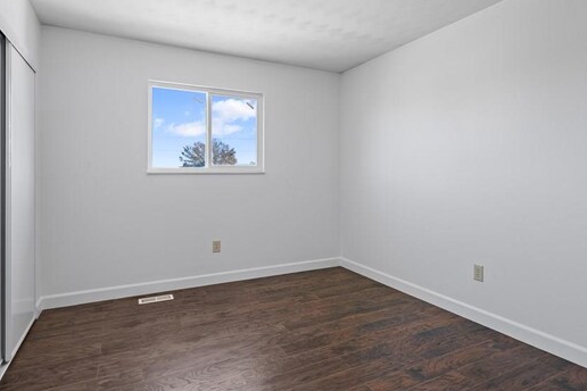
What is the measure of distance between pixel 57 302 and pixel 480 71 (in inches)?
158

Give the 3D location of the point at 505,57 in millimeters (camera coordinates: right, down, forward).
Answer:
(1552, -1011, 2438)

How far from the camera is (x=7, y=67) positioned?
2.14m

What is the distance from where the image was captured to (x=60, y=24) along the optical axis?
2.99 m

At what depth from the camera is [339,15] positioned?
8.99ft

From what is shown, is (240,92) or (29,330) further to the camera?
(240,92)

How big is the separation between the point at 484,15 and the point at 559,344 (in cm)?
238

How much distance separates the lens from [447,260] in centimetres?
298

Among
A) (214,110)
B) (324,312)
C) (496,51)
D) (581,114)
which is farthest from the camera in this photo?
(214,110)

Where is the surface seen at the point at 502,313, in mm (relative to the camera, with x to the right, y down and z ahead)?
(1543, 867, 2534)

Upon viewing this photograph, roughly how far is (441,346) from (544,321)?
2.26ft

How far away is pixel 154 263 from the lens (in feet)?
11.5

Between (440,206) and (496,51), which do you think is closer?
(496,51)

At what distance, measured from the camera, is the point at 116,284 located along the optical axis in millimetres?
3369

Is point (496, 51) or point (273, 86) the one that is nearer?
point (496, 51)

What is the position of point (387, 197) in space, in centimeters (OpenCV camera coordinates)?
(99, 2, 364)

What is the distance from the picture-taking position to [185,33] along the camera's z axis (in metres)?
3.15

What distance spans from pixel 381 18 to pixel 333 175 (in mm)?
2032

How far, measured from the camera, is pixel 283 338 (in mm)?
2526

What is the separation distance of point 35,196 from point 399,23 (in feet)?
10.9

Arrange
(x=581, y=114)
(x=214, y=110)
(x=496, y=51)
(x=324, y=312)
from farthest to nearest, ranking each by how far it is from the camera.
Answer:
1. (x=214, y=110)
2. (x=324, y=312)
3. (x=496, y=51)
4. (x=581, y=114)

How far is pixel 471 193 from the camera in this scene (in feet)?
9.01

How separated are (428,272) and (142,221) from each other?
2.73 meters
